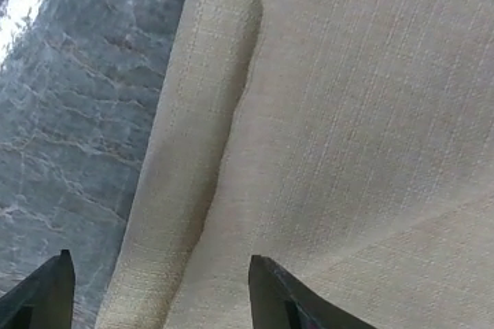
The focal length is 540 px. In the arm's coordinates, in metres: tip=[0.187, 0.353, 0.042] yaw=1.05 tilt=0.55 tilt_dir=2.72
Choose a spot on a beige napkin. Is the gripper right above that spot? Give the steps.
Beige napkin: pixel (382, 122)
Spot straight below the gripper: (165, 236)
Offset right in the picture ≈ 0.066 m
Offset up in the picture ≈ 0.036 m
Picture right, in the arm's axes = (cos(yaw), sin(yaw)) = (cos(1.05), sin(1.05)) = (0.498, 0.867)
Picture up, in the arm's axes = (-sin(yaw), cos(yaw)) = (-0.867, 0.498)
Move = offset right * picture right + offset up * picture up = 0.066 * (0.498, 0.867) + 0.036 * (-0.867, 0.498) = (0.002, 0.075) m
Target = tip + move = (0.187, 0.353) + (0.002, 0.075) = (0.189, 0.428) m
Length of the move = sqrt(0.002^2 + 0.075^2) = 0.075 m
Lined up (within 0.02 m)? 0.075 >= 0.02, so no
